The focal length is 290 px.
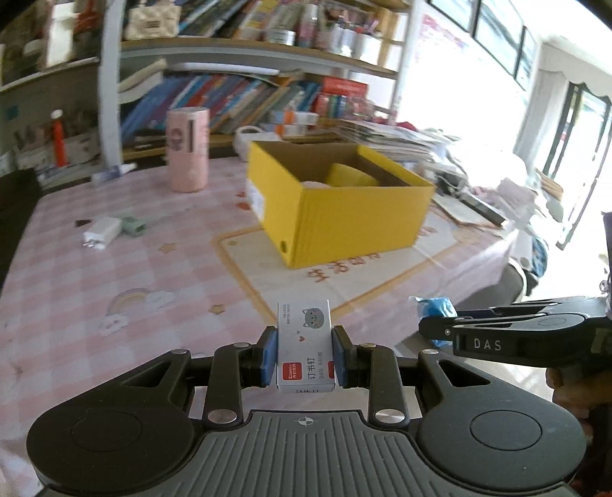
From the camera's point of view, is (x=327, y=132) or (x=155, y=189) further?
(x=327, y=132)

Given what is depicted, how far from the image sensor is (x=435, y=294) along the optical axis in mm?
452

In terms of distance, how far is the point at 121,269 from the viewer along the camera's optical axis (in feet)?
1.08

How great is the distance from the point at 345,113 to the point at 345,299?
2.634 feet

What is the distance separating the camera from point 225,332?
0.29 m

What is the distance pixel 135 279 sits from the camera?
31.9cm

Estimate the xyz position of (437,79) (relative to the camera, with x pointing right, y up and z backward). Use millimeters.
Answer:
(802, 1143, -1361)

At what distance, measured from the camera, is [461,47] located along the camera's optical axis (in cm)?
126.4

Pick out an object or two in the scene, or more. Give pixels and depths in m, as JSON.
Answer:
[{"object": "staple box", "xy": [304, 329], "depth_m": 0.138}, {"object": "desk", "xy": [77, 275], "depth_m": 0.299}, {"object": "yellow box", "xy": [360, 218], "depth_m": 0.379}]

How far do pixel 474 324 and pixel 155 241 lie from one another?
41.0 cm

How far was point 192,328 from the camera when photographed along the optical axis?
0.921 feet

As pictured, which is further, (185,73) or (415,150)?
(415,150)

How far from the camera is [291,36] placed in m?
0.60

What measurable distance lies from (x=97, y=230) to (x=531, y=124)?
13.549 ft

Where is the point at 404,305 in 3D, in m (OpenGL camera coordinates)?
(0.136, -0.057, -0.384)

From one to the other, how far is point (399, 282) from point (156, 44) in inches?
27.99

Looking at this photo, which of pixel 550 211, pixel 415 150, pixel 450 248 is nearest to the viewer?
pixel 450 248

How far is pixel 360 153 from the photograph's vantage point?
55.9 cm
